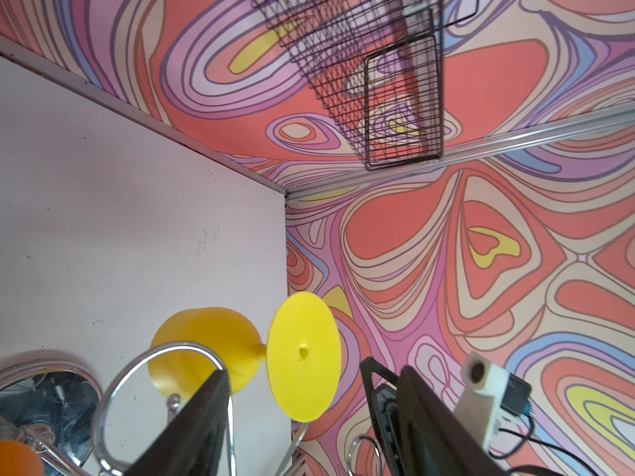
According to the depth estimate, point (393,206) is 0.75 meters from the camera.
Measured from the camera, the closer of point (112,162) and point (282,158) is point (112,162).
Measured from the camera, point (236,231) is 0.63 meters away.
